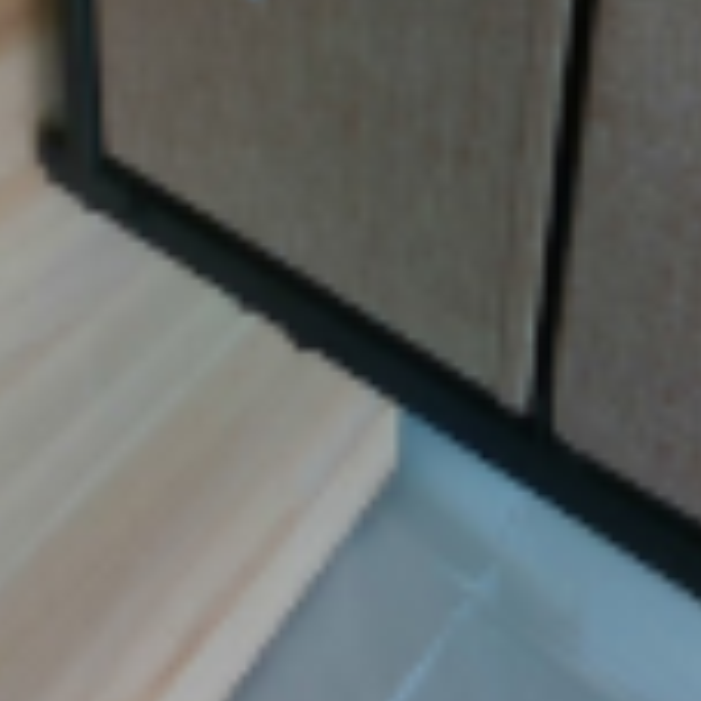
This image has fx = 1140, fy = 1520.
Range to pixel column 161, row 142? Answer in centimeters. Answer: 45.9 centimeters
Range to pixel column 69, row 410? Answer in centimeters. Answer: 54.5 centimeters
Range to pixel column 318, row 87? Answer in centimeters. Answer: 40.4 centimeters
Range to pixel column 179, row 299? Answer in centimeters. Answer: 59.5 centimeters
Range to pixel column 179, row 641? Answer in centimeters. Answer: 67.8 centimeters
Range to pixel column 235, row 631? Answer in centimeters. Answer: 73.1 centimeters
